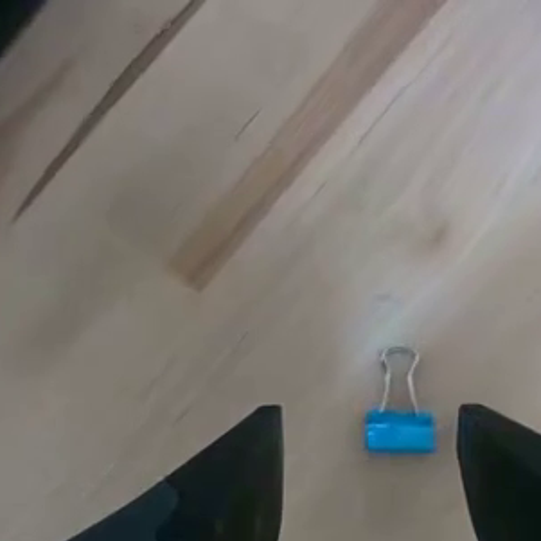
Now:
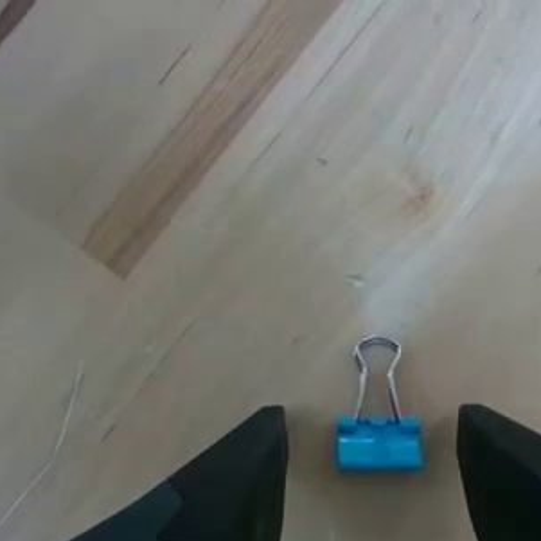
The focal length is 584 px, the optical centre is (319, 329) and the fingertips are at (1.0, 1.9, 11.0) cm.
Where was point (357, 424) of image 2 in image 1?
[382, 414]
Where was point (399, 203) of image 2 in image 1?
[421, 239]
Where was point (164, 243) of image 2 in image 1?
[232, 265]
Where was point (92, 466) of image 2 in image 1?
[168, 443]
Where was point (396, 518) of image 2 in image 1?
[414, 496]
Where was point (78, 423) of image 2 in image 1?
[157, 408]
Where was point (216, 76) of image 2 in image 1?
[276, 136]
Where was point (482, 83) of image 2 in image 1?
[489, 144]
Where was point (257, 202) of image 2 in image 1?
[308, 236]
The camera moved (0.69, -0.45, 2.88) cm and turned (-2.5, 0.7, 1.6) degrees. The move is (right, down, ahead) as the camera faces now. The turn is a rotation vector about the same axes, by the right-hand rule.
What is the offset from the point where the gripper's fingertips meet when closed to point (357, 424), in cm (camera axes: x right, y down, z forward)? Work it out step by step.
Same point in image 1: (382, 414)
Lens distortion: small
Without the rotation = (382, 414) rotated by (2.5, -0.7, -1.6) degrees = (376, 386)
Disparity in y = 386 - 424 = -38 px
Pixels from centre = 386 - 329 = 57 px
Depth = (focal length * move down - pixels from centre * move ahead) / disparity = (584 * (-0.45) - 57 * 2.88) / (-38) = (-262.8 - 164.16) / (-38) = -426.96 / (-38) = 11.2 cm
Right of the camera = (x - centre x) * depth / focal length = (357 - 319) * 11.2 / 584 = 0.7 cm
Down from the camera = (y - centre y) * depth / focal length = (424 - 329) * 11.2 / 584 = 1.8 cm
Offset = (right, down, depth) - fingertips = (0.7, 1.8, 11.2) - (1.0, 1.9, 11.0) = (-0.3, -0.1, 0.2) cm
Between the fingers? yes
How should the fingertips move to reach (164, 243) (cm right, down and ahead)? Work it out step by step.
Same point in image 1: (232, 265)
Lens distortion: small
Without the rotation = (232, 265) rotated by (2.5, -0.7, -1.6) degrees = (222, 242)
Disparity in x = 222 - 164 = 58 px
Pixels from centre = 222 - 319 = -97 px
Depth = (focal length * move right - pixels from centre * move ahead) / disparity = (584 * 0.69 - (-97) * 2.88) / 58 = (402.96 - (-279.36)) / 58 = 682.32 / 58 = 11.8 cm
Right of the camera = (x - centre x) * depth / focal length = (164 - 319) * 11.8 / 584 = -3.1 cm
Down from the camera = (y - centre y) * depth / focal length = (243 - 329) * 11.8 / 584 = -1.7 cm
Offset = (right, down, depth) - fingertips = (-3.1, -1.7, 11.8) - (1.0, 1.9, 11.0) = (-4.1, -3.6, 0.8) cm
Between the fingers? no
